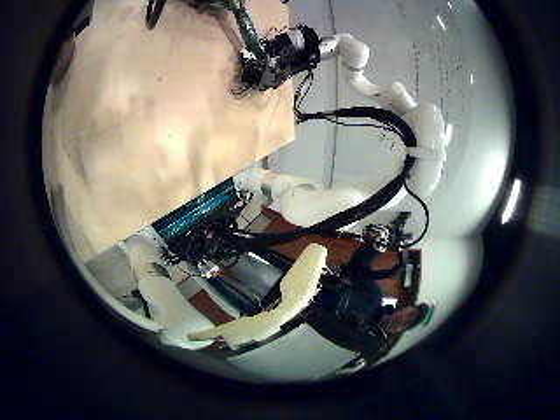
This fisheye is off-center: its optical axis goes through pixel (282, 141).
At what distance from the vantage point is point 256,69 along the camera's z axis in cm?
30.9

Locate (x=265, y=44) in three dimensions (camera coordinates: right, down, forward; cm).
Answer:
(-5.0, -29.0, 33.8)

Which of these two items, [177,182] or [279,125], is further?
[279,125]

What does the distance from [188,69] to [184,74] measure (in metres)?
0.016

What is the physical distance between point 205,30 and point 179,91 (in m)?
0.185

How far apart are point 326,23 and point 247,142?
119.2 centimetres

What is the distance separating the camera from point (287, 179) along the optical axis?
0.398 metres

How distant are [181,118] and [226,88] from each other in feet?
0.515

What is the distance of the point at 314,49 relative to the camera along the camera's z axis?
1.083 ft

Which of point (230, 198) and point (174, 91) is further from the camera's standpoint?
point (230, 198)

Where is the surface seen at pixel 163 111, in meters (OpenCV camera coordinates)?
(-0.256, -0.066, 0.220)

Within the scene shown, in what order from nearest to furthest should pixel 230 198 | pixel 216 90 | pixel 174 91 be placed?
pixel 174 91 < pixel 216 90 < pixel 230 198

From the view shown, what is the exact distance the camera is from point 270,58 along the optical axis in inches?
13.27

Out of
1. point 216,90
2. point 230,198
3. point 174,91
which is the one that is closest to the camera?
point 174,91

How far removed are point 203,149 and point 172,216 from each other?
23.8 centimetres

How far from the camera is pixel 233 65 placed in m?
0.357

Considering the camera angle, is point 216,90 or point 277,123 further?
point 277,123

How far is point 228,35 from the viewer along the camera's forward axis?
314 mm

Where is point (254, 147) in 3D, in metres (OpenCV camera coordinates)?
(-0.103, 0.023, 0.494)

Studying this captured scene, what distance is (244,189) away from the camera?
0.486 meters

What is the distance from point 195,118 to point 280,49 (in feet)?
0.928

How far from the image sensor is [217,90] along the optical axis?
0.331 m

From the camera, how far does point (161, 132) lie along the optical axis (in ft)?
0.734
